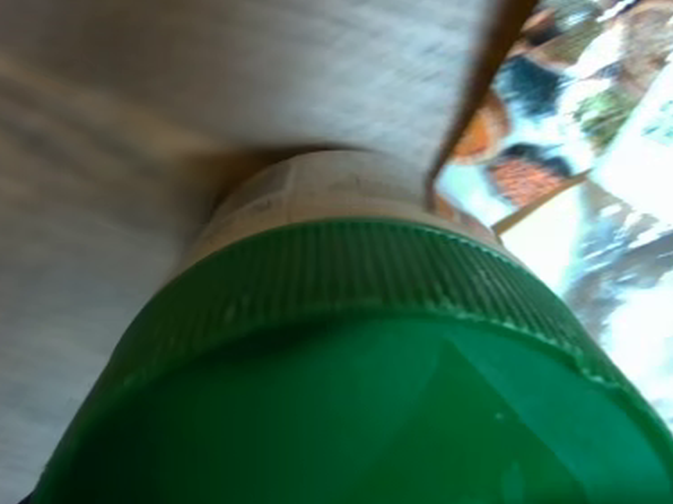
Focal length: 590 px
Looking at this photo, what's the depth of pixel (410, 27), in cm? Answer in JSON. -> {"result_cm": 12.2}
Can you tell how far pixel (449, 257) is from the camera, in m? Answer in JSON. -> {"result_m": 0.066}
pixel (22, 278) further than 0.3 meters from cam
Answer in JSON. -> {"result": false}
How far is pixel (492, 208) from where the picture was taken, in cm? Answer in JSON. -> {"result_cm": 11.6}
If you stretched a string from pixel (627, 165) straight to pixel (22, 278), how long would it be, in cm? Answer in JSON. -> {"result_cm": 12.7}
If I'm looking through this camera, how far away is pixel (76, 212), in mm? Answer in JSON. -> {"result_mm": 124}
